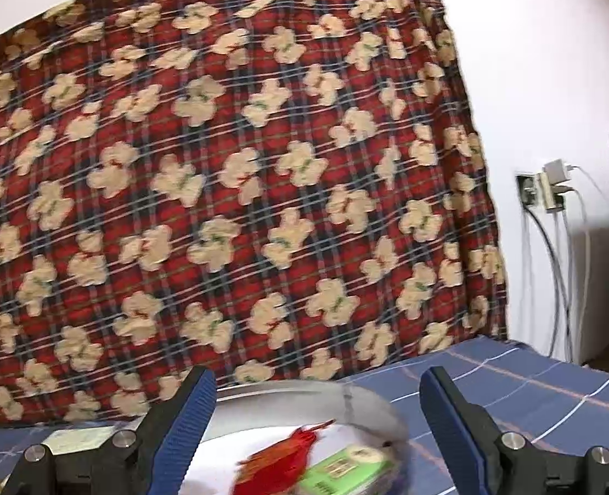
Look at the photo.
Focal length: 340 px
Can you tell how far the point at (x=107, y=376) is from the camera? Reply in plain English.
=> Estimated at 40.2 centimeters.
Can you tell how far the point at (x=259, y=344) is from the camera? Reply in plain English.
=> Estimated at 47.2 centimeters.
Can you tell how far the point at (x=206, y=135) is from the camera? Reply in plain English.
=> Estimated at 45.7 centimeters.
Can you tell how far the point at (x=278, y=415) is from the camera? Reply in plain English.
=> Estimated at 35.0 centimeters.
